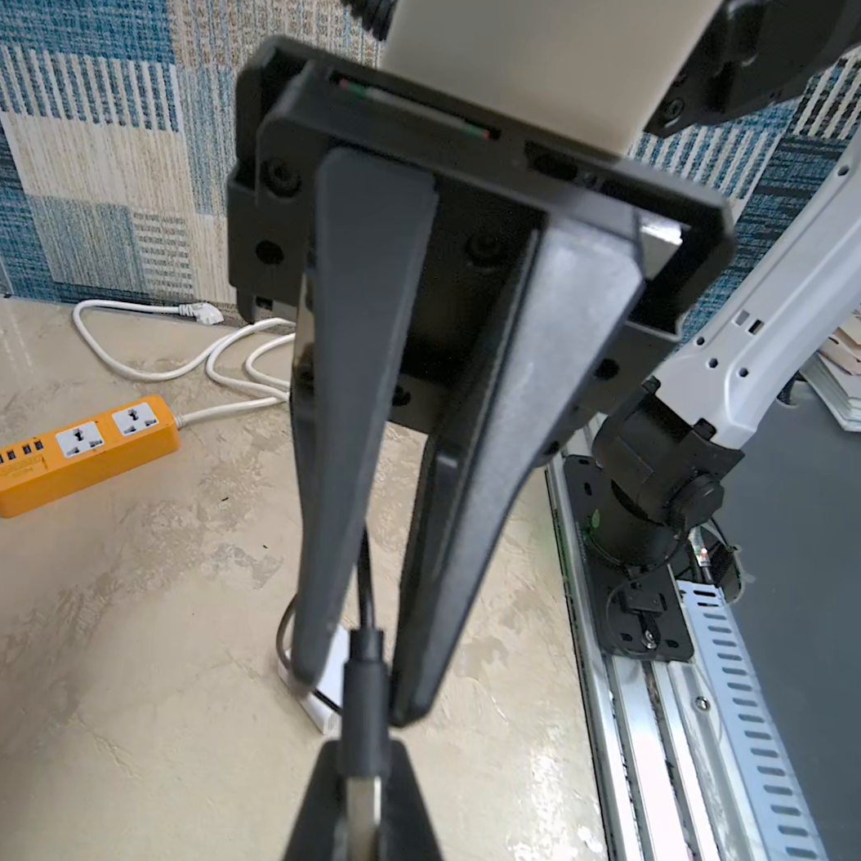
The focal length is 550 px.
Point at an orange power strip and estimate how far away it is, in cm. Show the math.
Pixel: (64, 461)
Edge pixels: (69, 425), (92, 485)
Apparent span = √((92 - 69)² + (485 - 425)²) = 64 px
Actual span ≈ 5.5 cm
Distance = focal length · actual span / apparent span = 550 · 5.5 / 64 = 47.3 cm
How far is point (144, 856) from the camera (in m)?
0.31
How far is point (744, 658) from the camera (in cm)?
41.9
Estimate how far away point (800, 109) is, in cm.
50.6
